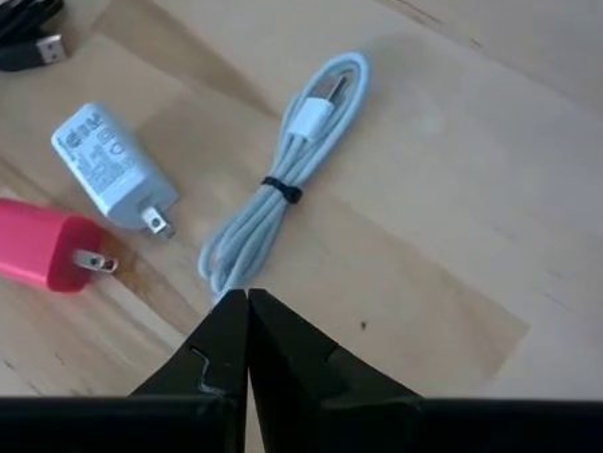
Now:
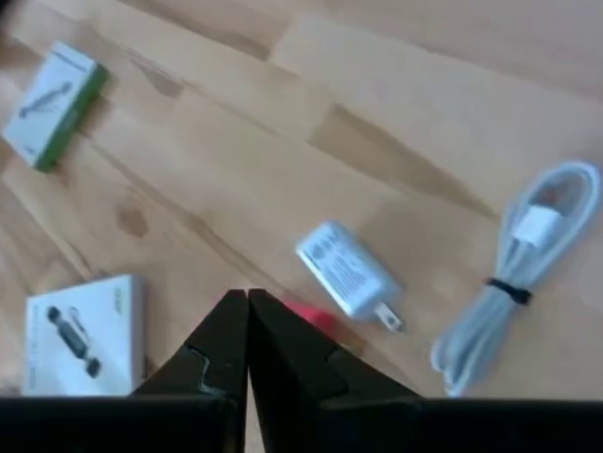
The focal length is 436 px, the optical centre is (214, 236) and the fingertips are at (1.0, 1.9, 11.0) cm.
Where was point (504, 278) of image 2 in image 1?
[277, 175]
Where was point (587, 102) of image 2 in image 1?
[363, 0]
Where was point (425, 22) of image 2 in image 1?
out of view
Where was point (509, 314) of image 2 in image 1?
[280, 213]
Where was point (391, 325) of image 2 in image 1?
[156, 227]
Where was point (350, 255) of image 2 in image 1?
[110, 142]
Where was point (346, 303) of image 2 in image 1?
[103, 202]
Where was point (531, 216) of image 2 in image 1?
[307, 108]
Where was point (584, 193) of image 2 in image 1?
[354, 83]
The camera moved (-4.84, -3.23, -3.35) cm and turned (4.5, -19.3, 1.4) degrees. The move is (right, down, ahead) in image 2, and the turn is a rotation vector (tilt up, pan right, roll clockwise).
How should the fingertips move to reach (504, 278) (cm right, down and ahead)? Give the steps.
Same point in image 1: (277, 175)
Lens distortion: small
Corrected for the turn = (277, 175) rotated by (-4.5, 19.3, -1.4) degrees = (439, 201)
Parallax in y = 201 − 278 = -77 px
Pixels from centre = 201 − 236 = -35 px
Depth = (focal length × move down − pixels from centre × move ahead) ÷ parallax = (436 × (-3.23) − (-35) × (-3.35)) ÷ (-77) = (-1408.28 − 117.25) ÷ (-77) = -1525.53 ÷ (-77) = 19.8 cm
Right of the camera ≈ 13.3 cm
Down from the camera ≈ 1.9 cm
Offset = (right, down, depth) − fingertips = (13.3, 1.9, 19.8) − (1.0, 1.9, 11.0) = (12.3, 0.0, 8.8) cm
Would the fingertips close on that exact spot? no
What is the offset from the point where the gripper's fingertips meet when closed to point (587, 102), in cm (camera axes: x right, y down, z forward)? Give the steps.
Same point in image 1: (363, 0)
Lens distortion: small
Corrected for the turn = (363, 0) rotated by (-4.5, 19.3, -1.4) degrees = (538, -4)
Parallax in y = -4 − 102 = -106 px
Pixels from centre = -4 − 236 = -240 px
Depth = (focal length × move down − pixels from centre × move ahead) ÷ parallax = (436 × (-3.23) − (-240) × (-3.35)) ÷ (-106) = (-1408.28 − 804) ÷ (-106) = -2212.28 ÷ (-106) = 20.9 cm
Right of the camera ≈ 18.2 cm
Down from the camera ≈ -6.5 cm
Offset = (right, down, depth) − fingertips = (18.2, -6.5, 20.9) − (1.0, 1.9, 11.0) = (17.2, -8.4, 9.9) cm
Would the fingertips close on that exact spot? no
